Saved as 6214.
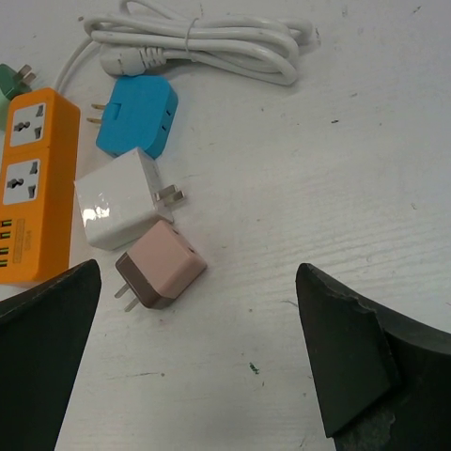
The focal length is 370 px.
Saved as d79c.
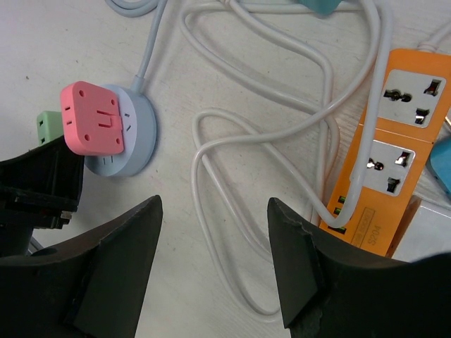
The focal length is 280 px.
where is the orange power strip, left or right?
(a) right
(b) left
a
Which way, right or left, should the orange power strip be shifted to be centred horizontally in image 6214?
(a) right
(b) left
a
